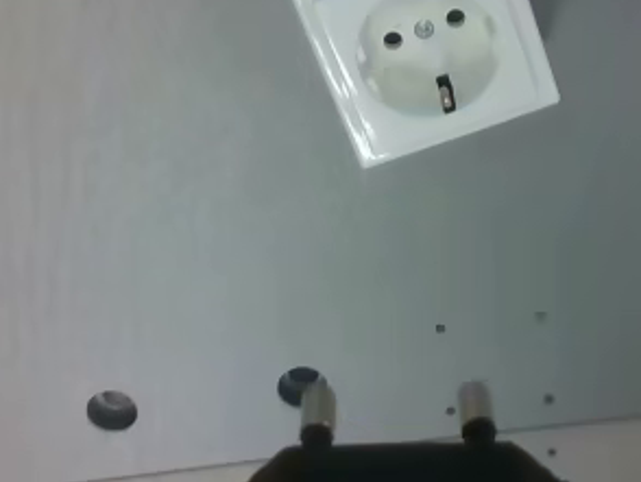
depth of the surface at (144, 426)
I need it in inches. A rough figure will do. around 19 in
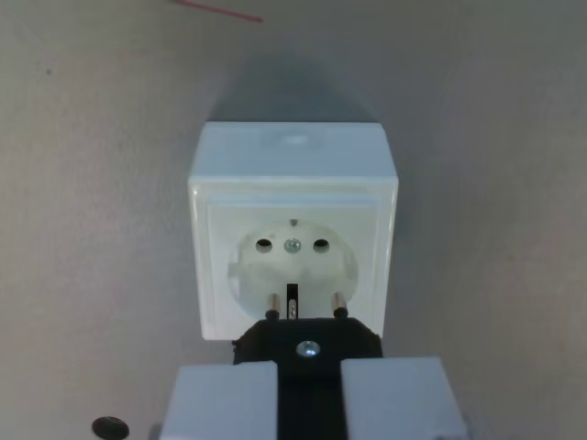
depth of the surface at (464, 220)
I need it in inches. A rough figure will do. around 8 in
